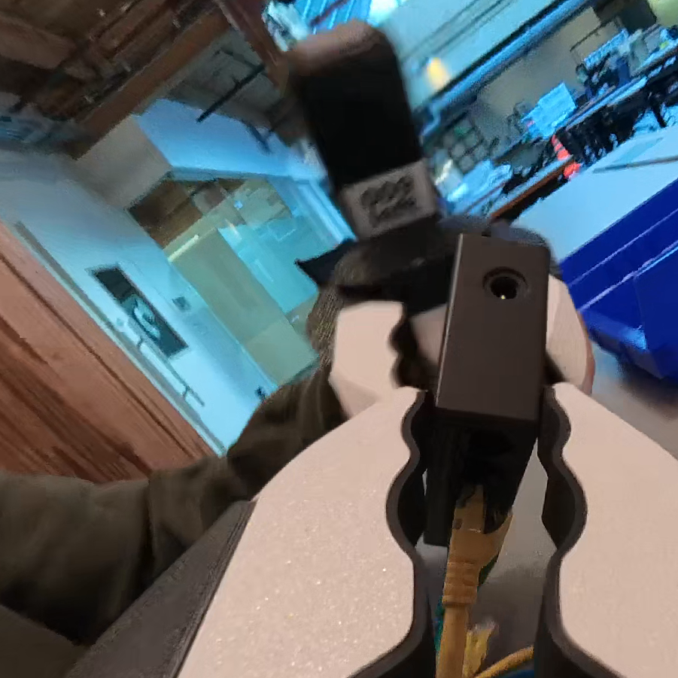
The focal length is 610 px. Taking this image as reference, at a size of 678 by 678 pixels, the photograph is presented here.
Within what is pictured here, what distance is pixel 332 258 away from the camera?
4.994 feet

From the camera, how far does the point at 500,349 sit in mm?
129

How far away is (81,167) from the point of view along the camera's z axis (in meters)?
5.925

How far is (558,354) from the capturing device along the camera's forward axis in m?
0.177

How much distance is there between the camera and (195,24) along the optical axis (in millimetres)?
5518

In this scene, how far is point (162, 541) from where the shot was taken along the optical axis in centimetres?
44.5

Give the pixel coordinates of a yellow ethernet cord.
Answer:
(451, 633)

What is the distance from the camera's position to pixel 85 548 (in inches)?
17.27

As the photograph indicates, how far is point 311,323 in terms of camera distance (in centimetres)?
25.8
